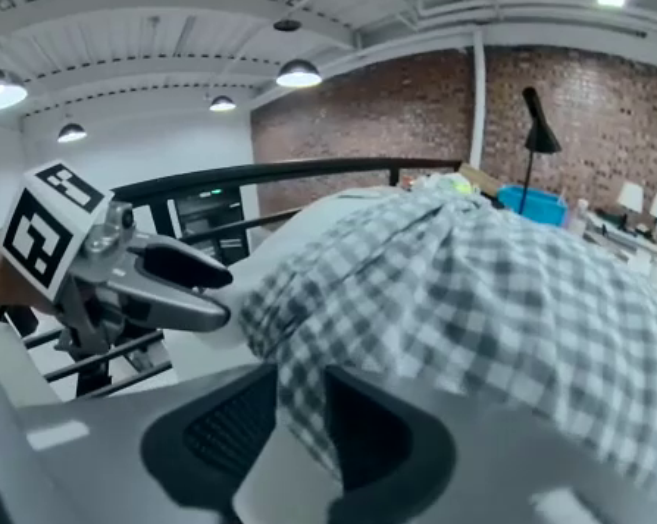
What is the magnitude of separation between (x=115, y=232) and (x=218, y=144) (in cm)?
656.0

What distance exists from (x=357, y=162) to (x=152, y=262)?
1.162m

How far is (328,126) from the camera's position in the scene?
3.733 metres

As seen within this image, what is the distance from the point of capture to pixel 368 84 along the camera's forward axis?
2.875 meters

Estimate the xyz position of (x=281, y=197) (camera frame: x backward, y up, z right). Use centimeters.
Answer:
(-559.9, 171.0, -121.5)

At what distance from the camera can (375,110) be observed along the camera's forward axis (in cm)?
298.2

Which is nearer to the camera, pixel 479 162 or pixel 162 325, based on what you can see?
pixel 162 325

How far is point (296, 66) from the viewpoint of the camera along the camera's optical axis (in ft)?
6.369

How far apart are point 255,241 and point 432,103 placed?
19.514ft

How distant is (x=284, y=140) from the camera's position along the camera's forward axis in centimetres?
478.4

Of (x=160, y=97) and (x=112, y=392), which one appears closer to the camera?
(x=112, y=392)

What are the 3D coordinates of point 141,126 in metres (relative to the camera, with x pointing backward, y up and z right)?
(-3.560, 3.174, -4.207)

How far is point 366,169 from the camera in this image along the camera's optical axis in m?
1.226

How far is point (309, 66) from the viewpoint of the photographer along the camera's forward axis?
6.536 feet

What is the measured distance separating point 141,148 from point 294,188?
385.6cm

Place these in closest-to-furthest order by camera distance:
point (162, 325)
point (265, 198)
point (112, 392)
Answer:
point (162, 325) < point (112, 392) < point (265, 198)

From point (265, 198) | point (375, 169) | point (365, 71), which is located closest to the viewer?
point (375, 169)

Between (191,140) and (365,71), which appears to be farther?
(191,140)

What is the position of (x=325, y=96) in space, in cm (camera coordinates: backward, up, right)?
(-351.4, 303.8, 1.8)

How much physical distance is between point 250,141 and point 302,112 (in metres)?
2.504

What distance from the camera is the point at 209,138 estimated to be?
4.900 m

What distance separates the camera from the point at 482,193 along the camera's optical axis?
3.145ft

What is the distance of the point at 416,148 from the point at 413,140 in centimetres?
13.1
